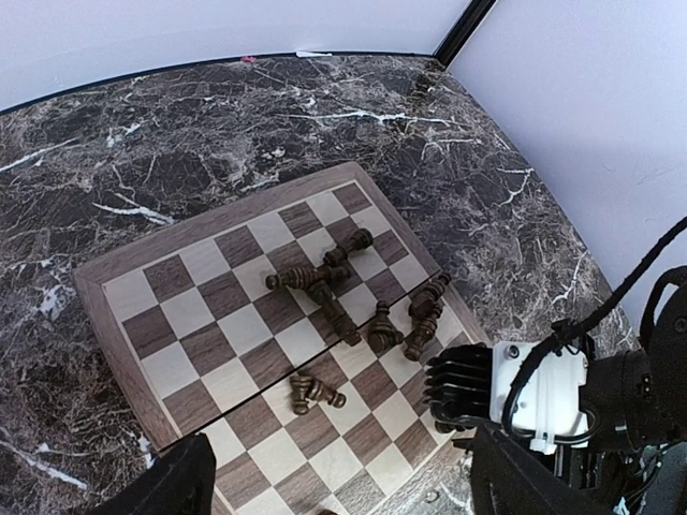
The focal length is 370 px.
Of the surface at (310, 63) and the surface at (222, 230), the more distant from the viewpoint is the surface at (310, 63).
Of the surface at (290, 253) and the surface at (158, 466), the more distant from the viewpoint is the surface at (290, 253).
Of the surface at (57, 72) and the surface at (147, 274), the more distant from the viewpoint is the surface at (57, 72).
